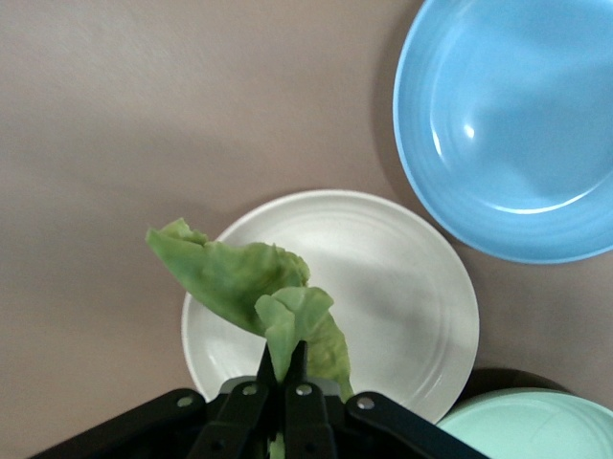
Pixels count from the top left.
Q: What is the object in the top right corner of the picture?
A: It is a round, shiny blue dish, like a plate or shallow bowl.
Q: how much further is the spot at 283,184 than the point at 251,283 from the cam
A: 96 millimeters
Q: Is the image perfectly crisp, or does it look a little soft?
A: The image looks a little soft and grainy rather than perfectly crisp.
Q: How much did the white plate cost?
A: The photo doesn't show a price, so I can't tell how much it cost.
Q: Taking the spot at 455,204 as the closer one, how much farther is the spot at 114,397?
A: 48 millimeters
